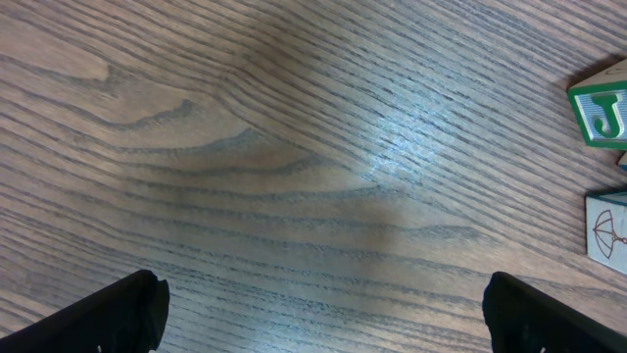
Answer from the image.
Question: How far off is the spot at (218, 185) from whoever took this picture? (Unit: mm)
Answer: It's 150 mm away.

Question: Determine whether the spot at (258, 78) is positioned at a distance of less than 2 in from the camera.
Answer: no

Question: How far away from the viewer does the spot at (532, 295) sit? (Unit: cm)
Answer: It's roughly 7.5 cm from the lens.

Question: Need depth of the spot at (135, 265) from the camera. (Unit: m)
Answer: Approximately 0.156 m.

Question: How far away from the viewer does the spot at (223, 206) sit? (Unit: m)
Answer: The depth is 0.151 m.

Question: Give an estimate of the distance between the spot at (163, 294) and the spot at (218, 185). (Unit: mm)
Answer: About 62 mm, straight-line.

